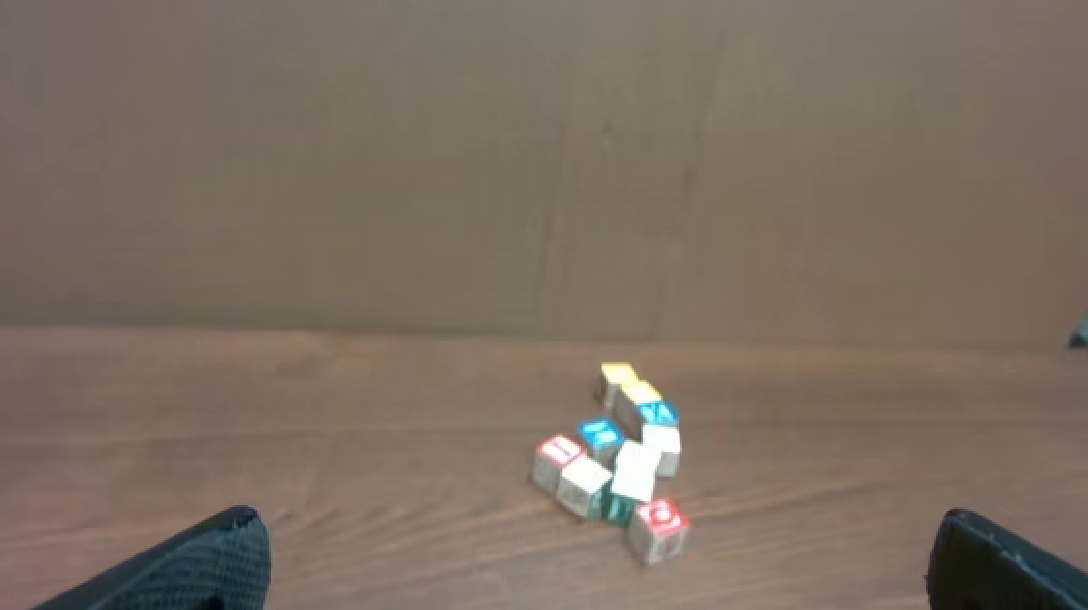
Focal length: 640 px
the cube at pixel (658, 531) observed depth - 17.1 inches
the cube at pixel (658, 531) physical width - 1.8 inches
